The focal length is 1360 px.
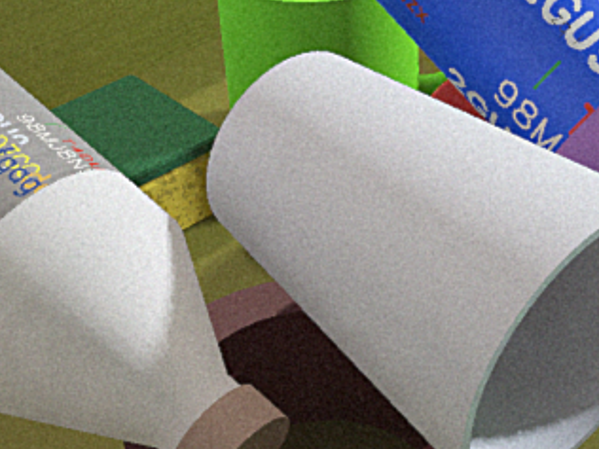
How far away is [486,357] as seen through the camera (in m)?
0.307

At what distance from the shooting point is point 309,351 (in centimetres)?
43.0

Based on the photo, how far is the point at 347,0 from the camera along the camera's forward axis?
0.499 meters

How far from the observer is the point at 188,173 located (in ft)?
1.718

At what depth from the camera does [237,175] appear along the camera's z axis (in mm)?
374

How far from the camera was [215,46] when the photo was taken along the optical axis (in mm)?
654

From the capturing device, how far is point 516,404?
377 mm

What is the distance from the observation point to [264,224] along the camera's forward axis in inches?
14.46
